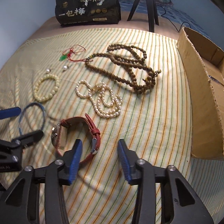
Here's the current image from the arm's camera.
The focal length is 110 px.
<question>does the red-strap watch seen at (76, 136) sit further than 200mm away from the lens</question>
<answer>no</answer>
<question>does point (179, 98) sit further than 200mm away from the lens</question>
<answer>no</answer>
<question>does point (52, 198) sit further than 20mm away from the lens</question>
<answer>yes</answer>
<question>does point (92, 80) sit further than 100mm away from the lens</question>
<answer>yes</answer>
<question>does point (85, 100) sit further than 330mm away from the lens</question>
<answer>no</answer>
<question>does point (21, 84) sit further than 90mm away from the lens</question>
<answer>yes</answer>
